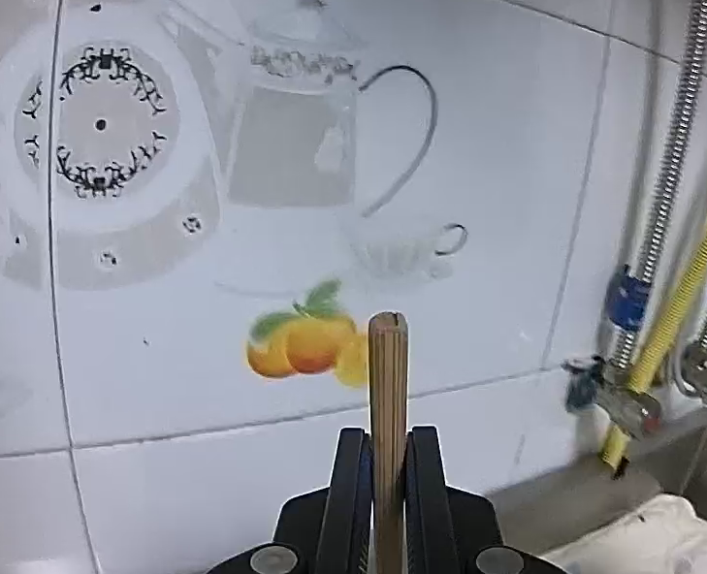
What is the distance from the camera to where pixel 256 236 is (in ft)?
0.953

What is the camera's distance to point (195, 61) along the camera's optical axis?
0.245 metres

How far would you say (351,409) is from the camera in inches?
14.13

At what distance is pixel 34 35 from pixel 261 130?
0.115 m

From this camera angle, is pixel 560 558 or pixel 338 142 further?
pixel 560 558

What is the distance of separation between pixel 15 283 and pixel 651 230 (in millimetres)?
393

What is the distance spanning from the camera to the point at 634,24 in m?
0.358

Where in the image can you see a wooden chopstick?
(388, 391)

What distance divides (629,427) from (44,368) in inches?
15.56

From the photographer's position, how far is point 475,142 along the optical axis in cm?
33.1

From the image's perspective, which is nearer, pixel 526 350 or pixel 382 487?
pixel 382 487

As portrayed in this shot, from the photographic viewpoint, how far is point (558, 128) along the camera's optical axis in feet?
1.170

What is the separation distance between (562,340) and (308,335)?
0.211 m

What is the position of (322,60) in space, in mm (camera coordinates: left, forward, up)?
(16, 272, 108)

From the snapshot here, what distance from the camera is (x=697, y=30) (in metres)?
0.317

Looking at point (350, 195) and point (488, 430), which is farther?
point (488, 430)

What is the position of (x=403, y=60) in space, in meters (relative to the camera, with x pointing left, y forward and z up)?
(-0.025, 0.292, 0.117)

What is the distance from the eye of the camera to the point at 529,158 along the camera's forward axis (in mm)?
354
